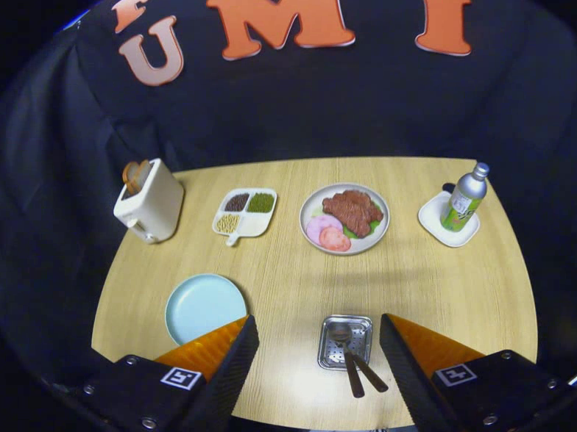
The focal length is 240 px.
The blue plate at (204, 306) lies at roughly 17.8 inches from the camera.
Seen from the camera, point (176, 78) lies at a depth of 20.7 inches.
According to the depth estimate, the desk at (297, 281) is 18.0 inches from the camera.
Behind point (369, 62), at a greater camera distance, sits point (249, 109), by 7.0 inches.
